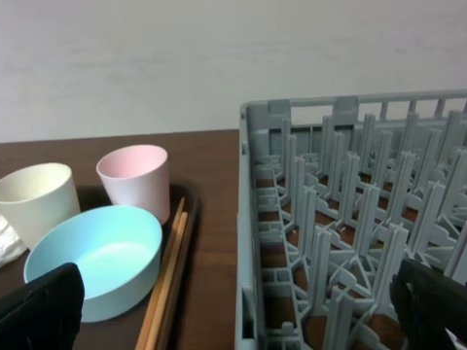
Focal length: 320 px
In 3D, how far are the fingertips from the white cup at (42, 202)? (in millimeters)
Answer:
Roughly 274 millimeters.
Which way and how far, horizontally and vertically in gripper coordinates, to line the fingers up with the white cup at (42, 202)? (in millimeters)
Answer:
The in-plane displacement from the gripper axis to the white cup at (42, 202) amounts to 183 millimeters left and 78 millimeters down.
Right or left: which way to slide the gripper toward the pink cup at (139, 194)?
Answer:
Left for the pink cup at (139, 194).
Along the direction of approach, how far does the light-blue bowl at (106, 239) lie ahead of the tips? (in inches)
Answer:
Roughly 8.0 inches ahead of the tips.
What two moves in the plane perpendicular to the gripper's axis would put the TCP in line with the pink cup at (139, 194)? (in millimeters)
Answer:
To line the gripper up with the pink cup at (139, 194) in its own frame, it should move 99 millimeters left and 87 millimeters down.
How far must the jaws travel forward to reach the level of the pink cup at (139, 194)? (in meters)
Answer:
It's 0.220 meters.
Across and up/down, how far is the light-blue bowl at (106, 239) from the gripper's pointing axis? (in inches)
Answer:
Move the gripper 5.3 inches left and 5.2 inches down.
